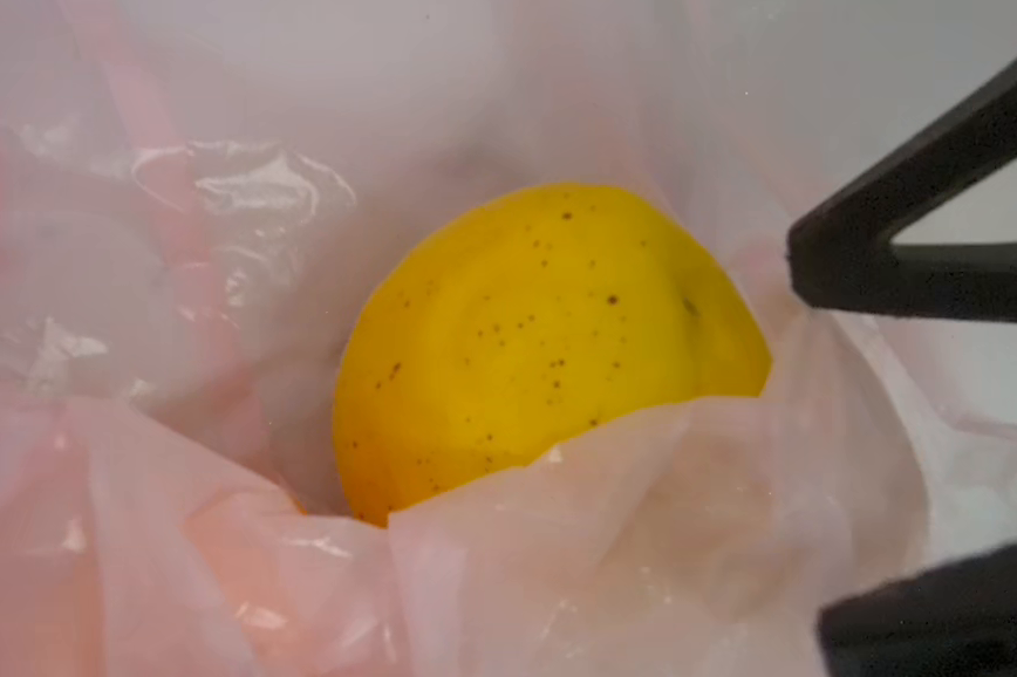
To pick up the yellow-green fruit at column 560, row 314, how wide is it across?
3.8cm.
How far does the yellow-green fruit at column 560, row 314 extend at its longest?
6.4cm.
